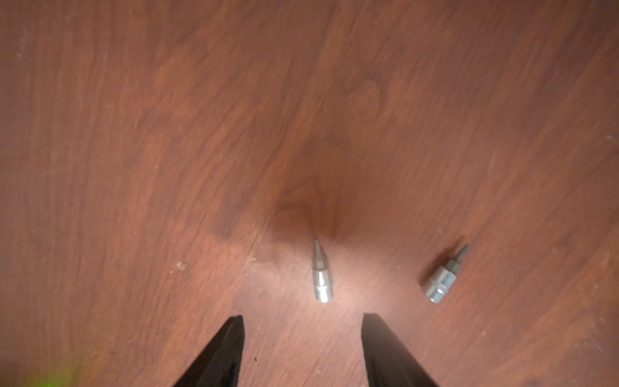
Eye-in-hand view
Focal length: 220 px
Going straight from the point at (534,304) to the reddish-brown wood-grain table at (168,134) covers 9in.
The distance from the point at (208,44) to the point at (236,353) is 5in.
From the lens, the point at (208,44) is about 4in away.
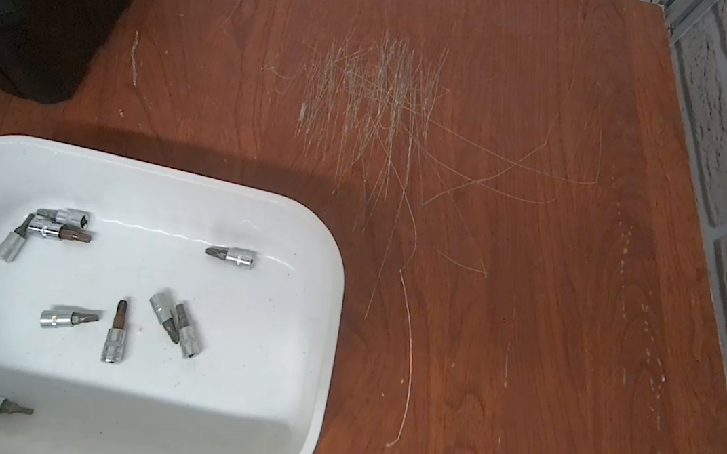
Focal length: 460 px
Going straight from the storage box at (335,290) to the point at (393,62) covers 9in.
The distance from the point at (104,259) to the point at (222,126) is 5in.
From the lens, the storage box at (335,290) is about 10in away.
